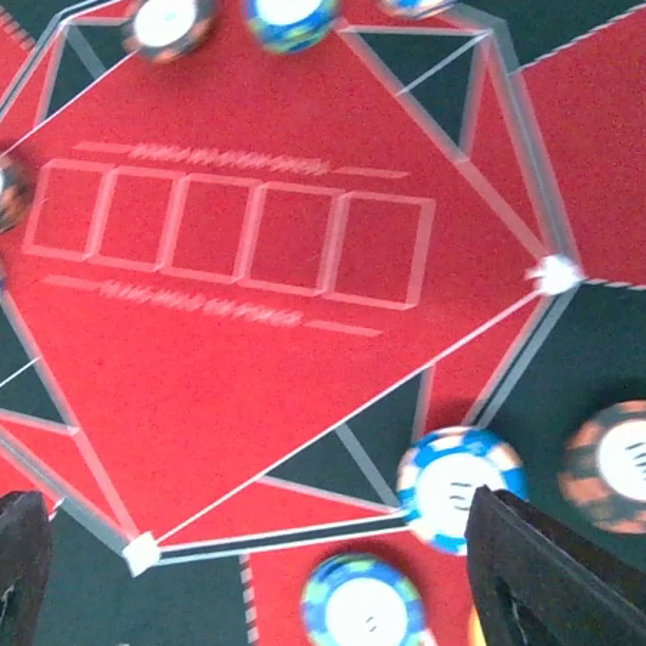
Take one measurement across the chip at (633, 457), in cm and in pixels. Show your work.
Real size: about 4.4 cm
Opposite edges: (633, 401), (633, 533)
Apparent size = 533 - 401 = 132 px
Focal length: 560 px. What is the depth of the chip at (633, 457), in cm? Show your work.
Distance from the camera = focal length * real size / apparent size = 560 * 4.4 / 132 = 18.7 cm
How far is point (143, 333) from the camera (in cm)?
25.2
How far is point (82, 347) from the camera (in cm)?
25.9
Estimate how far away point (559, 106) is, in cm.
22.3
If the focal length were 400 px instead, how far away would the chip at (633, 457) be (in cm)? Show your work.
Distance from the camera = focal length * real size / apparent size = 400 * 4.4 / 132 = 13.3 cm
